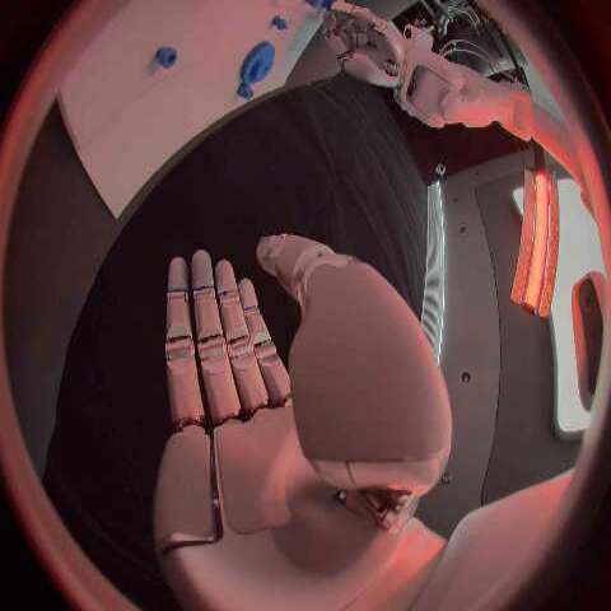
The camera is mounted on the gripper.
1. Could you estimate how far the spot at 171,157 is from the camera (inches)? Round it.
7 inches.
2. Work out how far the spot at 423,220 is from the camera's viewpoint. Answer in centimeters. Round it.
157 centimeters.
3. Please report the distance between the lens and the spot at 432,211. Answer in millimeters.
1658 millimeters.
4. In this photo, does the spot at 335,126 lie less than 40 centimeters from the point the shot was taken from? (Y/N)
N.
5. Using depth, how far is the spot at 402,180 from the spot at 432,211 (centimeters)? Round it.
71 centimeters.
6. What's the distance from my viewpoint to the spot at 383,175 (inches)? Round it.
45 inches.
